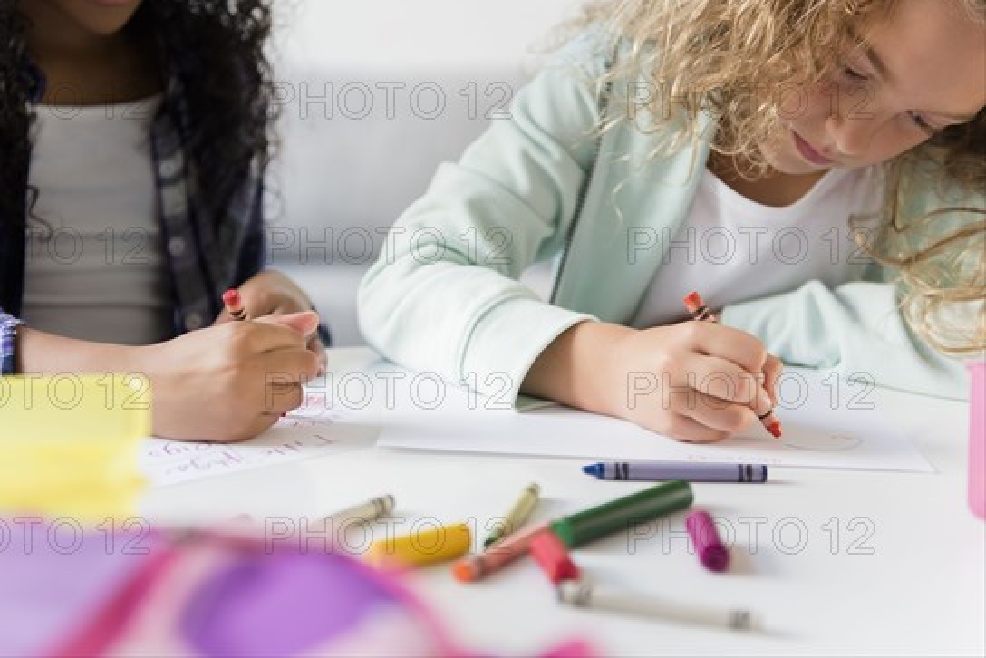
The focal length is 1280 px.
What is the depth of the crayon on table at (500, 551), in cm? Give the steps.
Opposite edges: (452, 576), (549, 528)
Real size ≈ 4.6 cm
Apparent size = √((549 - 452)² + (576 - 528)²) = 108 px
Depth = focal length × real size / apparent size = 1280 × 4.6 / 108 = 54.5 cm
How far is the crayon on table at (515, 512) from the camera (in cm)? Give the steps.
Opposite edges: (538, 485), (486, 548)
Real size ≈ 4.0 cm
Apparent size = √((538 - 486)² + (548 - 485)²) = 82 px
Depth = focal length × real size / apparent size = 1280 × 4.0 / 82 = 62.4 cm
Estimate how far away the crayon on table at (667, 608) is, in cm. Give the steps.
Opposite edges: (554, 589), (759, 623)
Real size ≈ 8.3 cm
Apparent size = √((759 - 554)² + (623 - 589)²) = 208 px
Depth = focal length × real size / apparent size = 1280 × 8.3 / 208 = 51.1 cm
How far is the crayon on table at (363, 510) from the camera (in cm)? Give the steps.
Opposite edges: (325, 522), (394, 496)
Real size ≈ 3.5 cm
Apparent size = √((394 - 325)² + (522 - 496)²) = 74 px
Depth = focal length × real size / apparent size = 1280 × 3.5 / 74 = 60.5 cm
